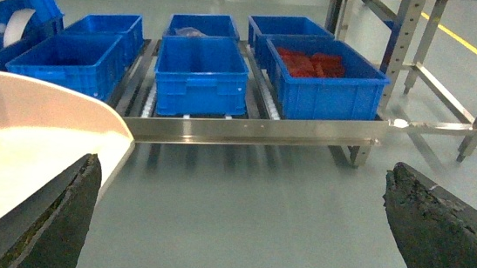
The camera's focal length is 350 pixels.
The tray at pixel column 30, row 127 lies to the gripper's left.
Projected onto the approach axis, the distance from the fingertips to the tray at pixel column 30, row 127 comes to 15.4cm.
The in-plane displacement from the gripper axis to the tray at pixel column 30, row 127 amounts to 16.4cm to the left and 10.4cm down.
